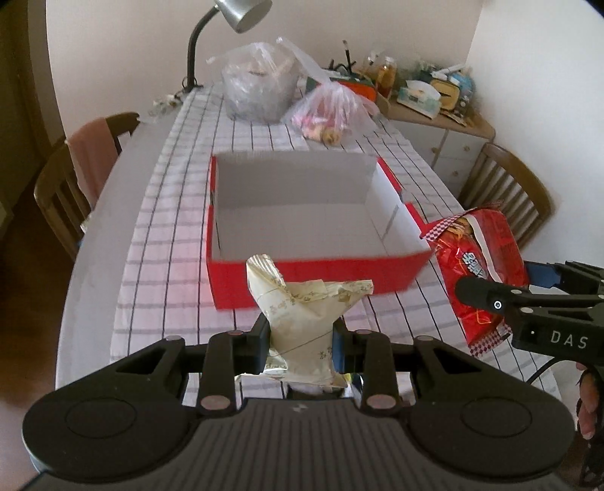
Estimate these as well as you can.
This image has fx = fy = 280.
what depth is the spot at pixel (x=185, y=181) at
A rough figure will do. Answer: 20 in.
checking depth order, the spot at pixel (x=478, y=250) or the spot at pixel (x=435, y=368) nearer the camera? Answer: The spot at pixel (x=435, y=368).
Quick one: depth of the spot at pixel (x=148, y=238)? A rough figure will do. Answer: 16 in.
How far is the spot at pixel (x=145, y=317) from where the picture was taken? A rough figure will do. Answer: 13 in.
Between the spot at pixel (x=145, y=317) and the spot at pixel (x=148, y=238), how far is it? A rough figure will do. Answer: 6 in.
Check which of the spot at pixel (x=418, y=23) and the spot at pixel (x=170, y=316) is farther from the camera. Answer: The spot at pixel (x=418, y=23).
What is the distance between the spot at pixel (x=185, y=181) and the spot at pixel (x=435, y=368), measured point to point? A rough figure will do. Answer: 21 in.
